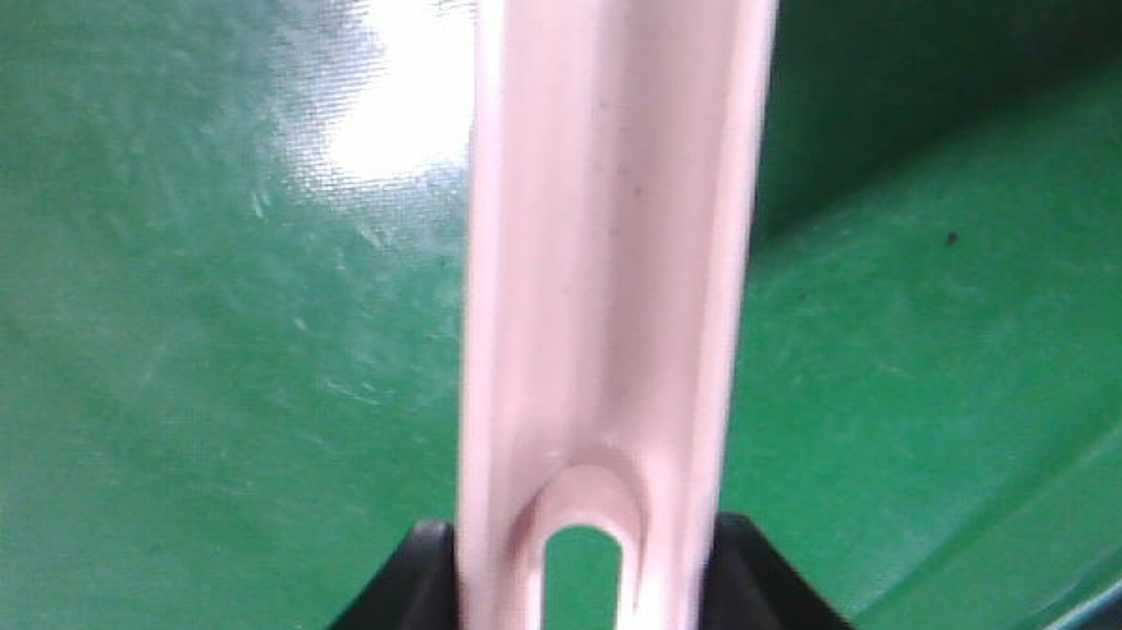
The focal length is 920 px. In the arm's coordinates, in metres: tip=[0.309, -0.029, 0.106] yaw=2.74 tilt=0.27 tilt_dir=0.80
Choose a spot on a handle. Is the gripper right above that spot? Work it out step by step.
Handle: at (603, 315)
Going straight down, the gripper lands at: (583, 539)
Error right in the picture ≈ 0.000 m
Error up in the picture ≈ 0.030 m
Picture right, in the arm's axes = (cos(yaw), sin(yaw)) = (cos(2.74), sin(2.74)) = (-0.920, 0.391)
Picture up, in the arm's axes = (-sin(yaw), cos(yaw)) = (-0.391, -0.920)
Move = error right × picture right + error up × picture up = 0.000 × (-0.920, 0.391) + 0.030 × (-0.391, -0.920) = (-0.012, -0.028) m
Goal = tip + move = (0.309, -0.029) + (-0.012, -0.028) = (0.297, -0.057) m
Distance to move = √((-0.012)² + (-0.028)²) = 0.030 m
Lined up (within 0.02 m)? 0.030 ≥ 0.02, so no
